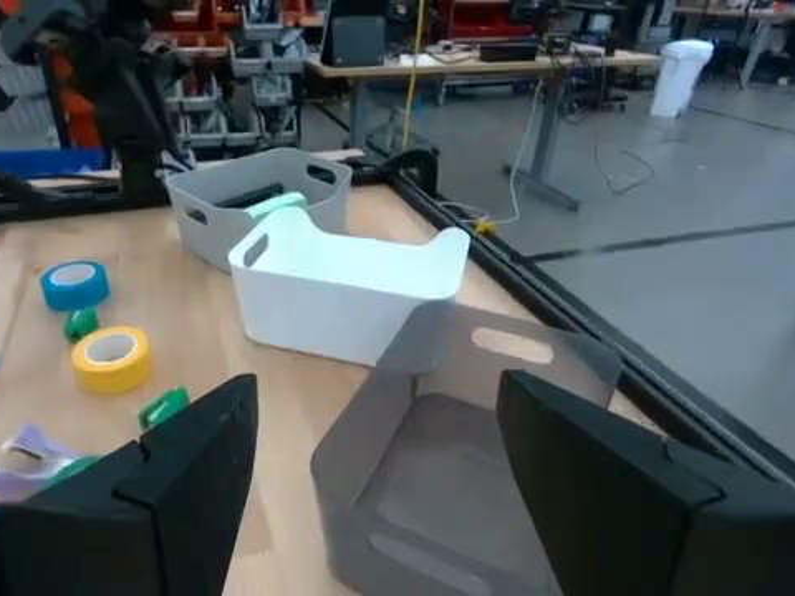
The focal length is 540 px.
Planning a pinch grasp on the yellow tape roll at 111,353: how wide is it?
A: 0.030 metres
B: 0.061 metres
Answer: B
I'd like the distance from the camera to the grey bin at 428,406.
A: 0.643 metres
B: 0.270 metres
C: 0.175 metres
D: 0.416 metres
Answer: D
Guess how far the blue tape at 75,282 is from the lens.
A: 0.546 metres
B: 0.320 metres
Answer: A
